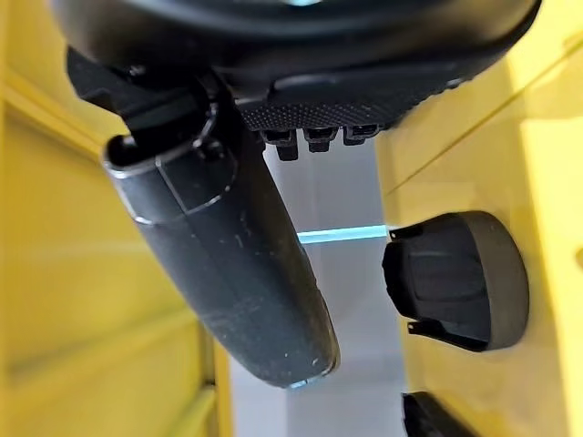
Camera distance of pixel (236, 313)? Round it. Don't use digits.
Six centimetres.
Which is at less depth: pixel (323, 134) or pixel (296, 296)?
Pixel (296, 296).
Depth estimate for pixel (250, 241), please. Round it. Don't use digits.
Six centimetres.
